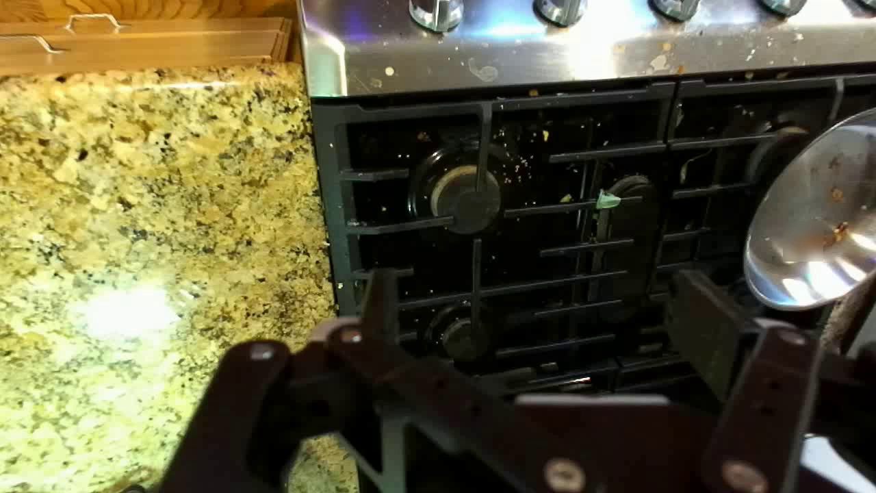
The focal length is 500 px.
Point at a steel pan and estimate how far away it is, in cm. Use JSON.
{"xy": [814, 225], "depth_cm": 65.8}
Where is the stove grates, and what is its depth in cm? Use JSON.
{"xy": [485, 294], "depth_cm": 62.7}
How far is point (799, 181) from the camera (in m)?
0.61
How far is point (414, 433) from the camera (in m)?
0.10
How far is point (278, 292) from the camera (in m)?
0.58
